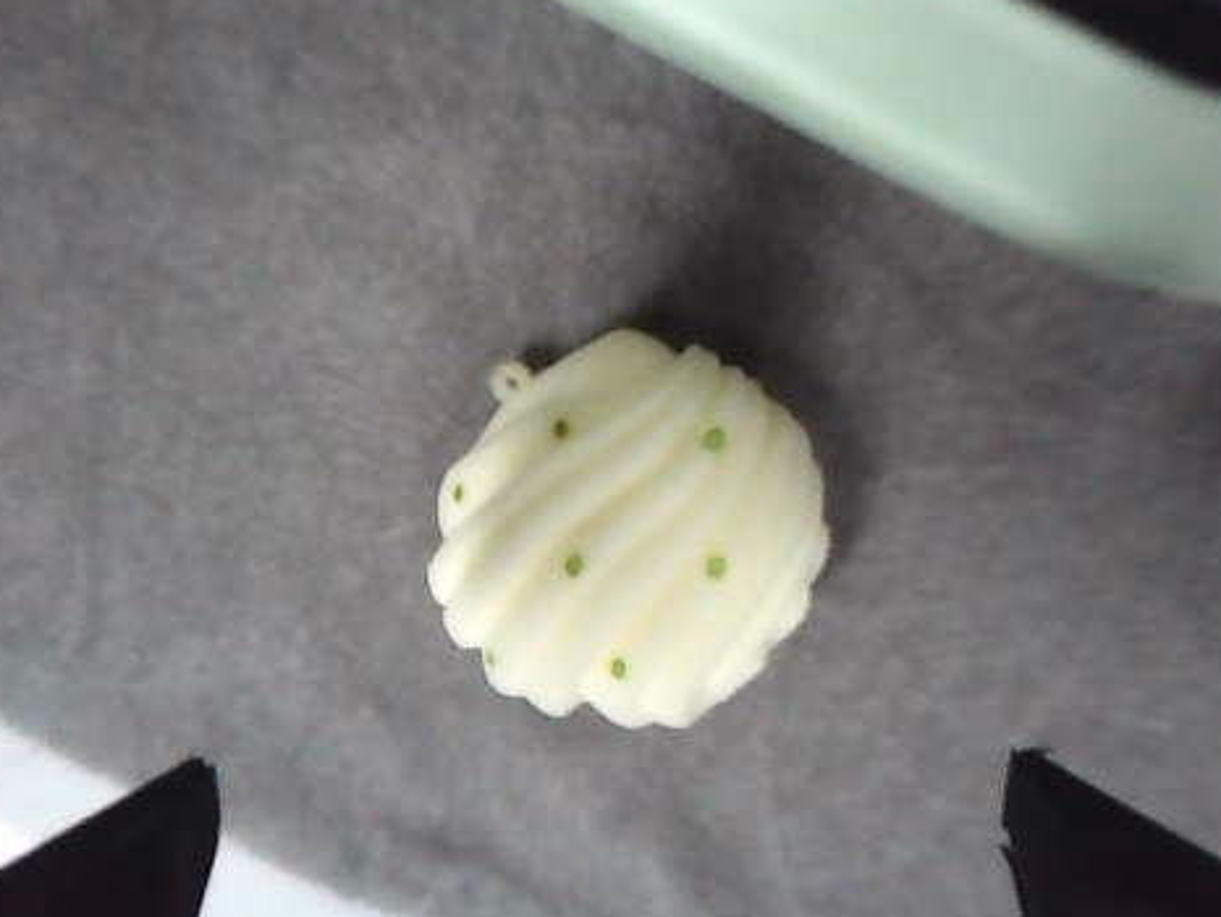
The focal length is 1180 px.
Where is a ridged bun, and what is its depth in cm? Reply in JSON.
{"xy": [635, 525], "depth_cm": 15.5}
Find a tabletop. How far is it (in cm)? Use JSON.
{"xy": [69, 281], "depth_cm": 18.5}
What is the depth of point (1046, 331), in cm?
17.2
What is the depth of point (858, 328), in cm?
17.5
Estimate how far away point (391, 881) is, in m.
0.201
